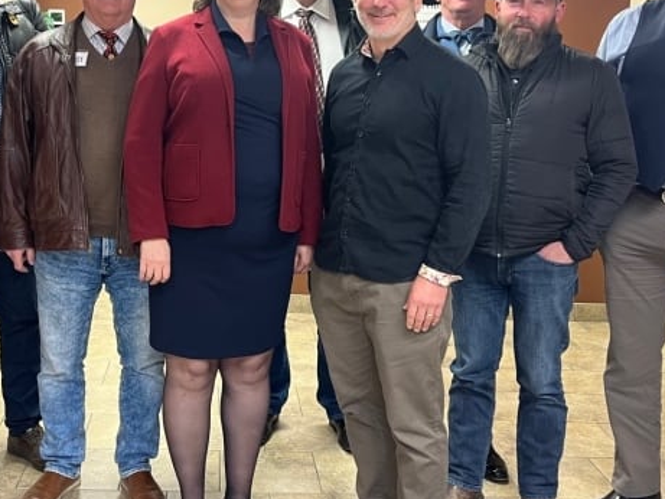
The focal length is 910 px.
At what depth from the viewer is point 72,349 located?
2.88 metres

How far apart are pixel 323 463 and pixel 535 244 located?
4.12ft

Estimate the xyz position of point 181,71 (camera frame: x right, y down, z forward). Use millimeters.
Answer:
(-385, -452, 2292)

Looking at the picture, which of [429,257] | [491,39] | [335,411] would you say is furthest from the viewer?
[335,411]

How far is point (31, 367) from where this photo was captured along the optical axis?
322cm

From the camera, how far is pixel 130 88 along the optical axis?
2698 mm

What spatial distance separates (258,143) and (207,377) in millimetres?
669

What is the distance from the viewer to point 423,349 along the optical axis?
2.34 metres

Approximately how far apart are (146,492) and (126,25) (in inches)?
57.7

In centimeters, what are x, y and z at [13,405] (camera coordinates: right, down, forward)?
(-115, 56, 324)

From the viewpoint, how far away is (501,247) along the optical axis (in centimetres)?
263

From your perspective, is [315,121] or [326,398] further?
[326,398]

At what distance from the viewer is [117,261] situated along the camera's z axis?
9.10ft

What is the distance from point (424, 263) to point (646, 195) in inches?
33.7

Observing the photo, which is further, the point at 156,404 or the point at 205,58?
the point at 156,404

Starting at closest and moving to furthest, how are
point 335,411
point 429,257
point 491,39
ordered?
point 429,257 → point 491,39 → point 335,411

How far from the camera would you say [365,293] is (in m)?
2.34

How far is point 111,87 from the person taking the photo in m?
2.68

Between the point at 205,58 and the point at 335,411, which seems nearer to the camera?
the point at 205,58

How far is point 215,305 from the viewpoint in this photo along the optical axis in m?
2.42

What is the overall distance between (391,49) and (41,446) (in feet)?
5.85

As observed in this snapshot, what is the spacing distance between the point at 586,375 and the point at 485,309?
81.1 inches

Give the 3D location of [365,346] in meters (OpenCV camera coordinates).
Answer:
(0.09, 0.26, 2.47)
